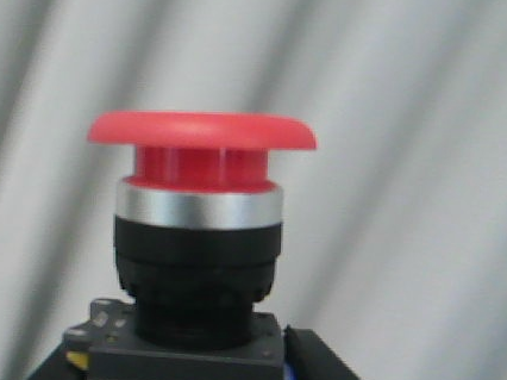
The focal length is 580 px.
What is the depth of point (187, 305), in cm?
9.6
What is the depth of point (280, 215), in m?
0.103
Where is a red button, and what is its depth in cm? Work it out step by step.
Position in the image: (200, 153)
Endpoints: (201, 192), (202, 113)
Size in pixels = sqrt((202 - 201)^2 + (192 - 113)^2) = 79 px
True size: about 1.3 cm
Distance from the camera = focal length * true size / size in pixels = 580 * 1.3 / 79 = 9.5 cm
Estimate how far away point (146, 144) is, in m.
0.093
